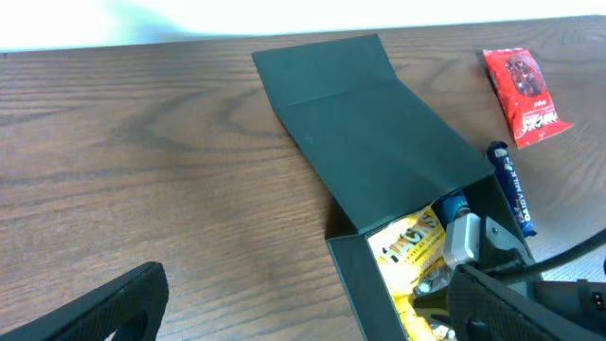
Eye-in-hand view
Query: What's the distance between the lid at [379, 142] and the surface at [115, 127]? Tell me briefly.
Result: Straight line: 11.0 inches.
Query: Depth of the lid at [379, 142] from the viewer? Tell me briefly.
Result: Somewhere near 13.9 inches.
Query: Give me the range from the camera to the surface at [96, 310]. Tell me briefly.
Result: Looks like 2.6 inches.
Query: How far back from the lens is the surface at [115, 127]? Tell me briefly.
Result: Maybe 12.0 inches.
